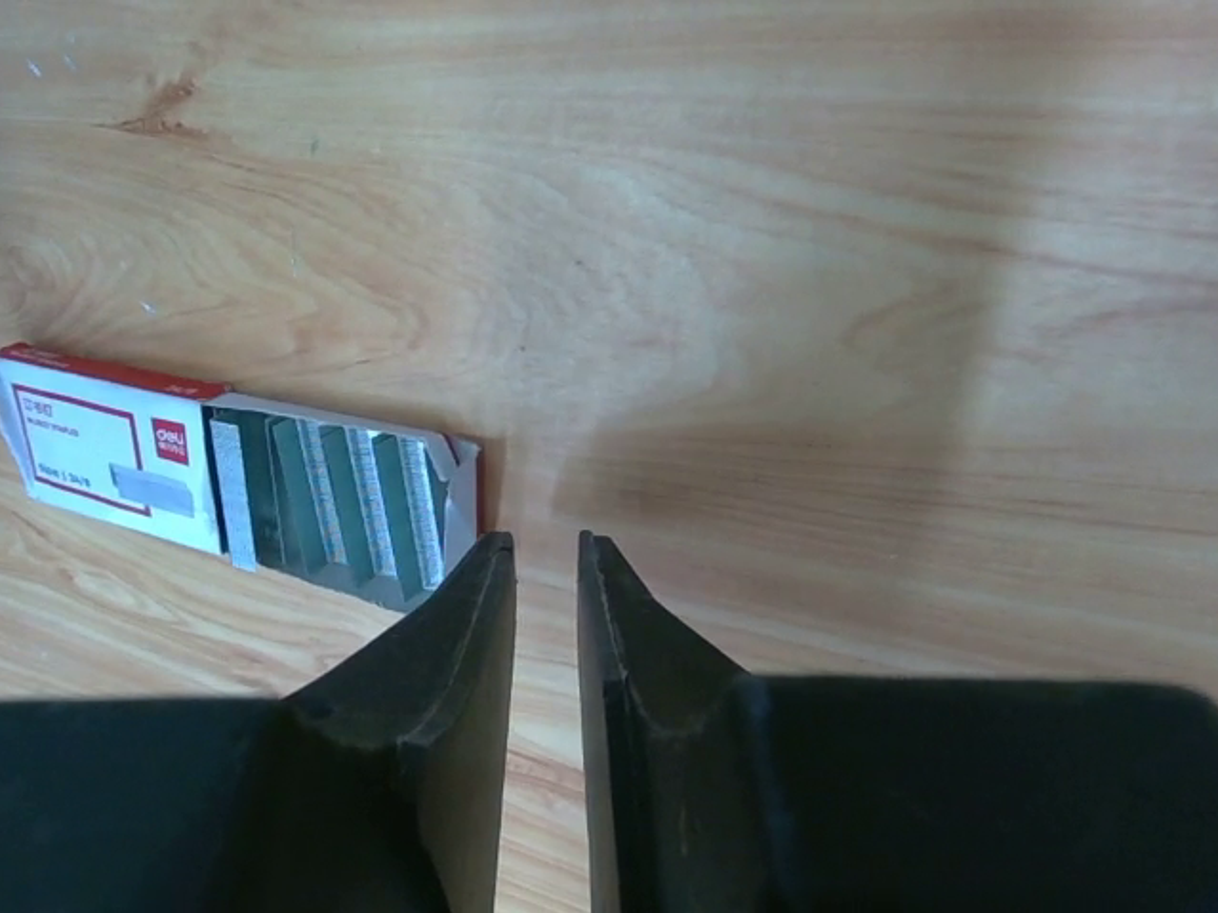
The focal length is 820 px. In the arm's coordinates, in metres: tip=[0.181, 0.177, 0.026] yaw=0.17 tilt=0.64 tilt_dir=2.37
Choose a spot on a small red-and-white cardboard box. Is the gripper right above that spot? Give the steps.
Small red-and-white cardboard box: pixel (100, 420)
Going straight down, the gripper lands at: (547, 516)
Offset right in the picture ≈ -0.109 m
Offset up in the picture ≈ 0.010 m
Picture right, in the arm's axes = (cos(yaw), sin(yaw)) = (cos(0.17), sin(0.17)) = (0.986, 0.169)
Picture up, in the arm's axes = (-sin(yaw), cos(yaw)) = (-0.169, 0.986)
Move = offset right × picture right + offset up × picture up = -0.109 × (0.986, 0.169) + 0.010 × (-0.169, 0.986) = (-0.109, -0.009) m
New position = tip + move = (0.181, 0.177) + (-0.109, -0.009) = (0.072, 0.168) m
Length of the move = √((-0.109)² + (-0.009)²) = 0.109 m
Lined up (within 0.02 m)? 0.109 ≥ 0.02, so no
